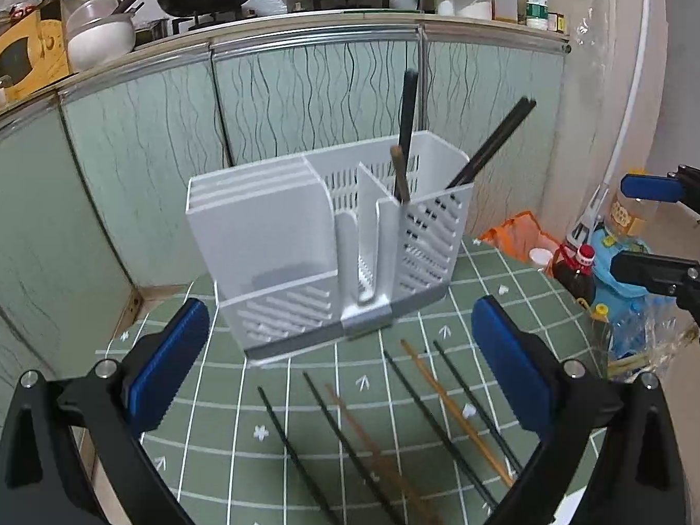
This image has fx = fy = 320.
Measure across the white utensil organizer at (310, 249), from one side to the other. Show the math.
Actual span ≈ 18.8 cm
Edge pixels: (318, 150), (362, 333)
Apparent span = √((362 - 318)² + (333 - 150)²) = 188 px
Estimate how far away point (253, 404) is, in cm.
26.2
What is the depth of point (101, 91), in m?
0.558
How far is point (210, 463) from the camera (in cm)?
20.5
